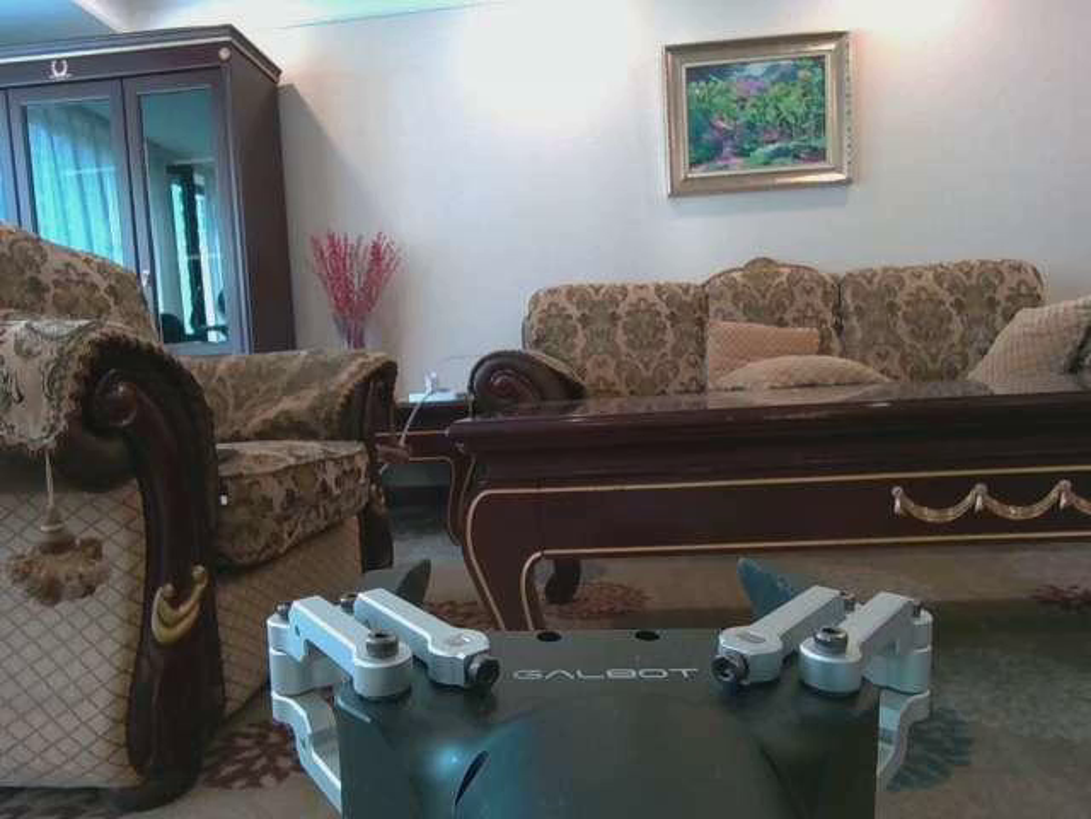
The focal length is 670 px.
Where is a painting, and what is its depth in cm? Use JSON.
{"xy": [756, 106], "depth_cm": 295.5}
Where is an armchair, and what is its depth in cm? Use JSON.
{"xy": [183, 493], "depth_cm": 96.6}
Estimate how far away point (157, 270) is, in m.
2.854
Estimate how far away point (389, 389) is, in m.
1.818
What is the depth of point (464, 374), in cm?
311.7
